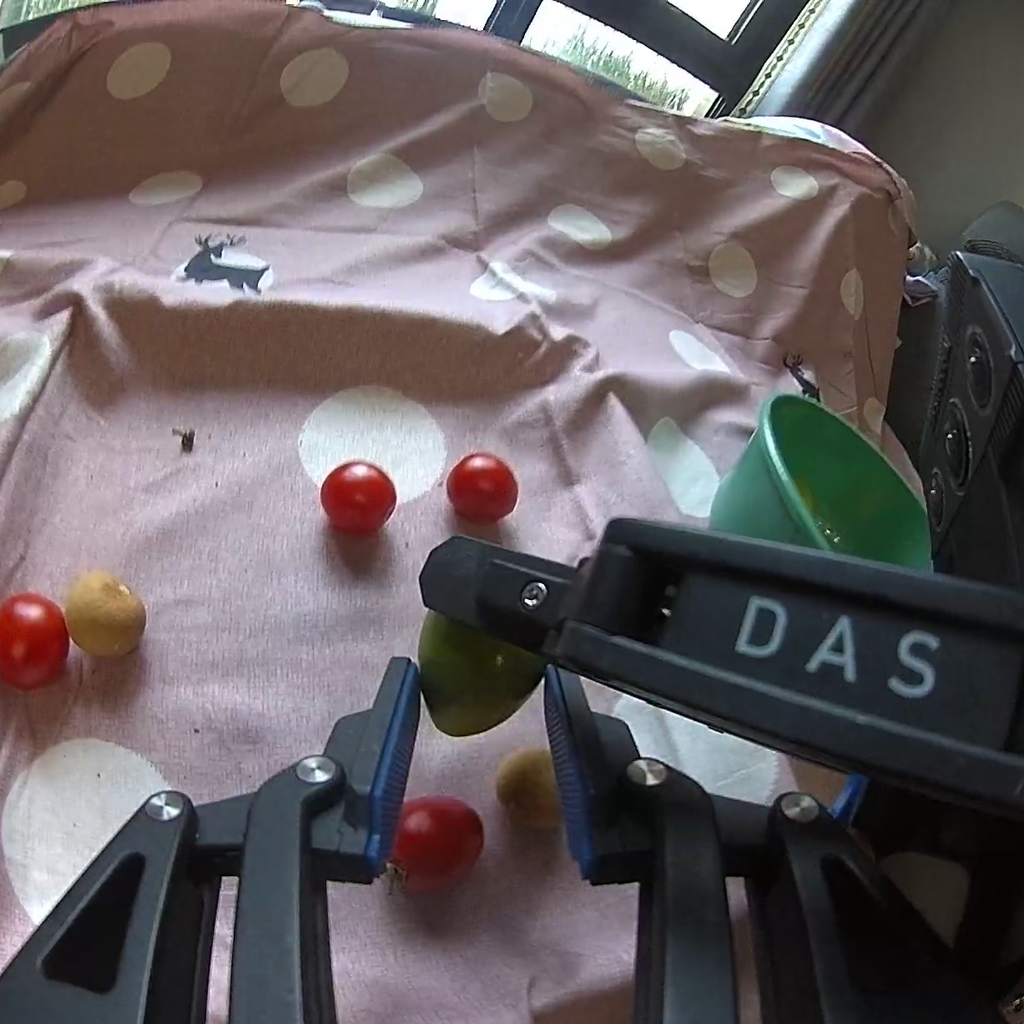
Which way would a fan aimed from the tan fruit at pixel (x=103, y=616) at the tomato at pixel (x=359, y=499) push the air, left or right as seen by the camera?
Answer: right
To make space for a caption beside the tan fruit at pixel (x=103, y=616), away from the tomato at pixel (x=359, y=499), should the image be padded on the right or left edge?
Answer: left
